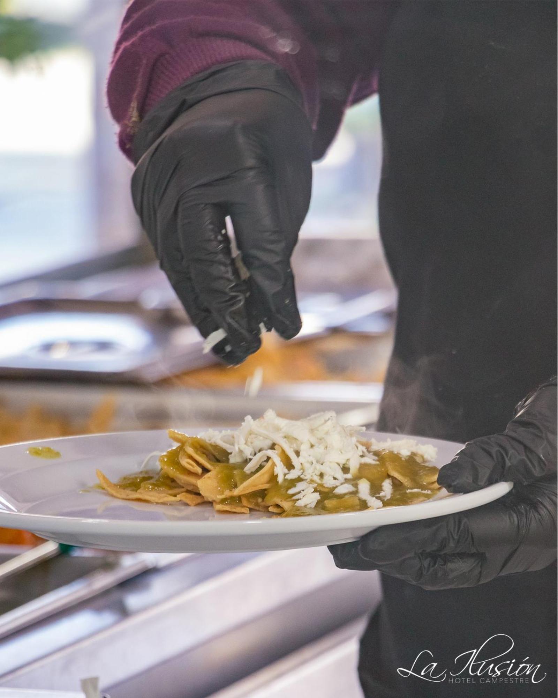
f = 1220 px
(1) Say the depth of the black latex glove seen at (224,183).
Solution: The camera is 67.2 centimeters from the black latex glove seen at (224,183).
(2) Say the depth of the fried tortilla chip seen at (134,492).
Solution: The camera is 62.5 centimeters from the fried tortilla chip seen at (134,492).
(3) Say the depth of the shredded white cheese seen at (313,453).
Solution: The camera is 62.4 centimeters from the shredded white cheese seen at (313,453).
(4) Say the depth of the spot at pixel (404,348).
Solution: The camera is 75.5 centimeters from the spot at pixel (404,348).
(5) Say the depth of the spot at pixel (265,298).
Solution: The camera is 68.0 centimeters from the spot at pixel (265,298).
